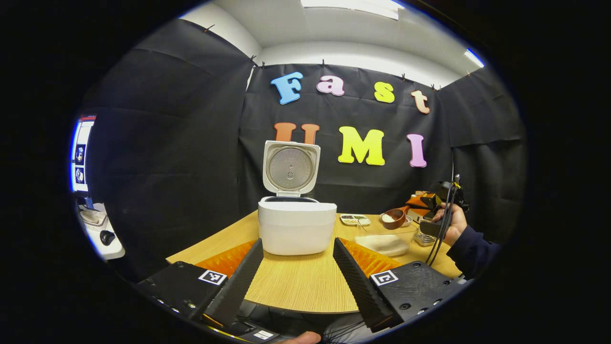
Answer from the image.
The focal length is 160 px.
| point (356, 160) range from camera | 96.9 centimetres |
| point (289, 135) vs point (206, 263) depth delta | 92.5 centimetres |
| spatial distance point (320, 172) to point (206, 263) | 93.0 centimetres |
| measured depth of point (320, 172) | 98.5 centimetres |
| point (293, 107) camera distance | 99.9 centimetres |
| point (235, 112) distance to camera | 89.0 centimetres |
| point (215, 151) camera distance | 77.4 centimetres |
